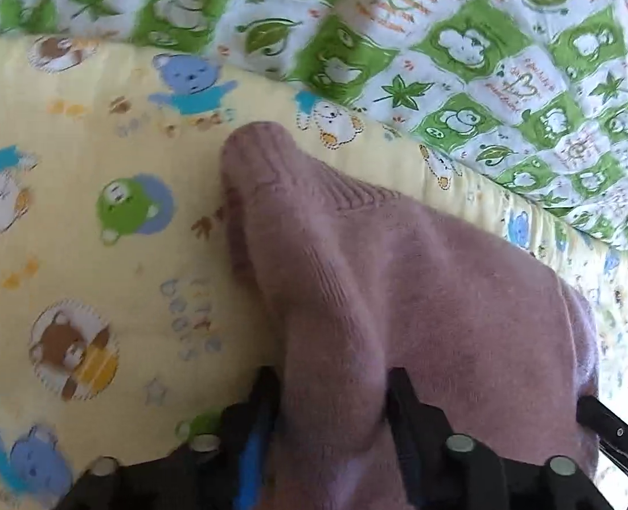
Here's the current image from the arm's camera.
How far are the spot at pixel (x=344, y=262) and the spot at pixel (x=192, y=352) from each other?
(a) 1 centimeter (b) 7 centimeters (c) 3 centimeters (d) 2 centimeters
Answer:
b
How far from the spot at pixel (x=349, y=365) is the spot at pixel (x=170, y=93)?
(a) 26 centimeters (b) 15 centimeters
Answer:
b
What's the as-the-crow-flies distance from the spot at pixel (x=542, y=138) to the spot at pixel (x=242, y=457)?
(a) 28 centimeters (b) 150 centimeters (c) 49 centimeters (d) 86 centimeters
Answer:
a
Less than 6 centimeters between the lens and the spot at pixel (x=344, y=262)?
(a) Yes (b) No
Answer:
b
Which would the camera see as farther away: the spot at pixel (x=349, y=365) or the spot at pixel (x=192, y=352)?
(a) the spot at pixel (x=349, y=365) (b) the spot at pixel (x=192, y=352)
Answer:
b
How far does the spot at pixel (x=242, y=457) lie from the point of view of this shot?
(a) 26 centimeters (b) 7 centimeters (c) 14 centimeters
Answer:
b
